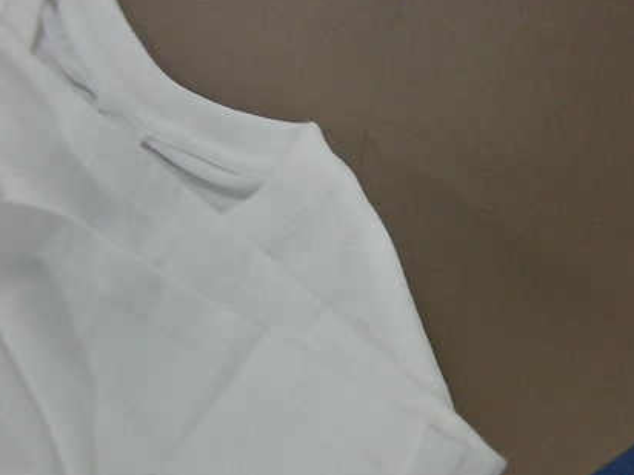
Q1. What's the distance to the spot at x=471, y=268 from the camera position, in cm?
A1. 29.5cm

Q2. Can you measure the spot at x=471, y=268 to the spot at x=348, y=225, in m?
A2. 0.058m

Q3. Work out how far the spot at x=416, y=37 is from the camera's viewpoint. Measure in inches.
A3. 12.4in

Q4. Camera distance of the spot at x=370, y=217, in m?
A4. 0.281m

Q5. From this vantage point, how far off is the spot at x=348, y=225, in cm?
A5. 27.9cm

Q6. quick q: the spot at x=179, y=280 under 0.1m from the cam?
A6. No

